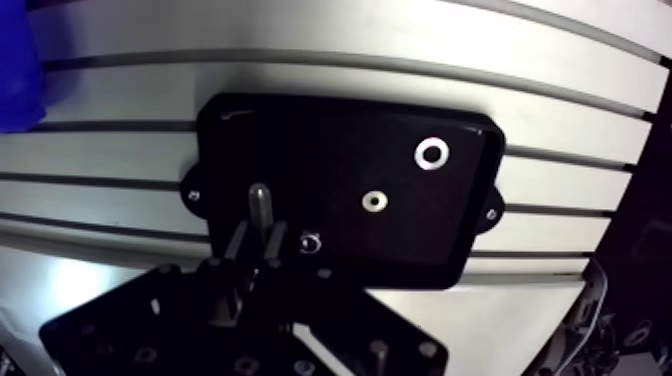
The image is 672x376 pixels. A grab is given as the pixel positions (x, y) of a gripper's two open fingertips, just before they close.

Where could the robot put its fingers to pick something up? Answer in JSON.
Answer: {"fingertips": [[402, 143], [417, 88]]}

